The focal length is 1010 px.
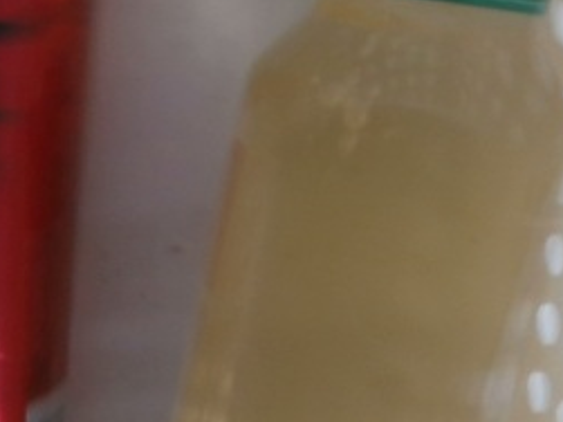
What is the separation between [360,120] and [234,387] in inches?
2.25

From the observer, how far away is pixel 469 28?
7.46 inches

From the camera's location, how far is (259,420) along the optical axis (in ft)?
0.65

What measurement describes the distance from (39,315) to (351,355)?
62 mm

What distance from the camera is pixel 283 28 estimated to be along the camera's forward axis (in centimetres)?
22.5

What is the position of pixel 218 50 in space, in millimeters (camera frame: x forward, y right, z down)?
(225, -14, -36)

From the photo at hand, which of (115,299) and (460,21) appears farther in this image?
(115,299)

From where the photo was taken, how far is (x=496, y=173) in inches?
7.46

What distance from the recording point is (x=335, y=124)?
7.35 inches

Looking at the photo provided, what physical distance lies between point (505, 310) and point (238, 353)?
0.05 m

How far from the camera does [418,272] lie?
0.621ft

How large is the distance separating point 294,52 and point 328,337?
5.5 cm

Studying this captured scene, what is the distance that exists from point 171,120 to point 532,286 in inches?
3.39

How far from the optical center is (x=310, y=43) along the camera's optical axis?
0.20 m

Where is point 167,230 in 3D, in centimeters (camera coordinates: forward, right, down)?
(23.3, -2.6, 0.4)

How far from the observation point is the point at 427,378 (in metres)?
0.19

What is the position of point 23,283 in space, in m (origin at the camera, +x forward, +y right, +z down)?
(0.195, -0.050, 0.014)

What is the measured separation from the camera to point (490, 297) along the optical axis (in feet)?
0.64

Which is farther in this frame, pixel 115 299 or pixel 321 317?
pixel 115 299
